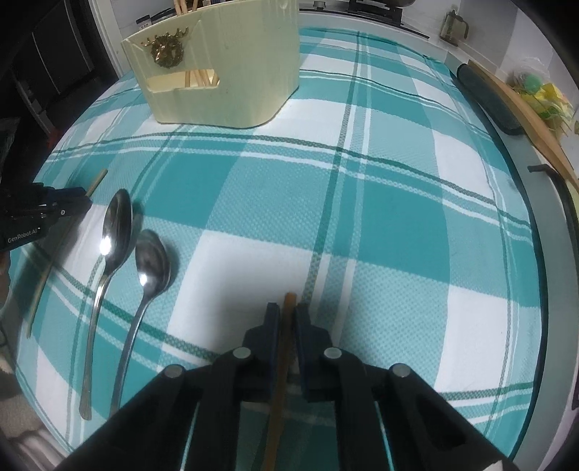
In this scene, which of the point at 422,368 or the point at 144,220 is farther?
the point at 144,220

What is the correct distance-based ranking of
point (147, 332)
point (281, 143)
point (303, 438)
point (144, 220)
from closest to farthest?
point (303, 438)
point (147, 332)
point (144, 220)
point (281, 143)

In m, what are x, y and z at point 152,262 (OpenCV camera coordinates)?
(-0.081, 0.007, 0.118)

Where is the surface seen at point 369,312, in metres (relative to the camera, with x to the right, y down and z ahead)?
(0.049, 0.036, 0.122)

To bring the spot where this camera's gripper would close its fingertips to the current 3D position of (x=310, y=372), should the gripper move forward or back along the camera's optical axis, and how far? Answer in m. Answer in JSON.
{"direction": "back", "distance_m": 0.056}

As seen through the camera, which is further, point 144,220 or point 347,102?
point 347,102

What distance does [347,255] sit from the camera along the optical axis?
0.447 feet

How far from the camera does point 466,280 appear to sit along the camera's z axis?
12.4 centimetres

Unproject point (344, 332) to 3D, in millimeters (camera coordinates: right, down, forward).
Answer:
(34, 47, 119)

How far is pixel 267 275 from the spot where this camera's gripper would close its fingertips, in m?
0.025

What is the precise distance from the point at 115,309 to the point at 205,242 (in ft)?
0.292

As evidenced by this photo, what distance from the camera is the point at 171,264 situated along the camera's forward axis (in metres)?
0.138

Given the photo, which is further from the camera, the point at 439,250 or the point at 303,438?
the point at 439,250

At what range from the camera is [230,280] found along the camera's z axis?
0.133 m

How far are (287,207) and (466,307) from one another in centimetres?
15.1

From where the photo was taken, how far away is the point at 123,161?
184 mm

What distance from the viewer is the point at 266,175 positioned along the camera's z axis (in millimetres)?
162

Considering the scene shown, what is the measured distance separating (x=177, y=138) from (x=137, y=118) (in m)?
0.124

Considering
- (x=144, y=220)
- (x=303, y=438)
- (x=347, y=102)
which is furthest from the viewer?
(x=347, y=102)

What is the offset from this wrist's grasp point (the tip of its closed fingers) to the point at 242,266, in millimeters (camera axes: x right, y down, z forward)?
(-28, -27, 7)

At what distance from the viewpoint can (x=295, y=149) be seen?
0.172 m

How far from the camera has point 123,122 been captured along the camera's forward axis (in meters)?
0.220

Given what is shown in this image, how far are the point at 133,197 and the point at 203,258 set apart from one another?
0.101 metres

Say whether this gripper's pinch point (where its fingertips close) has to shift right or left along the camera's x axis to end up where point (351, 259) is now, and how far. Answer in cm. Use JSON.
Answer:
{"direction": "right", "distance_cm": 4.0}

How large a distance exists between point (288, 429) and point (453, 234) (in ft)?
0.586

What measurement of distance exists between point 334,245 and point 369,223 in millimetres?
31

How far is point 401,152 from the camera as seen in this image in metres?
0.170
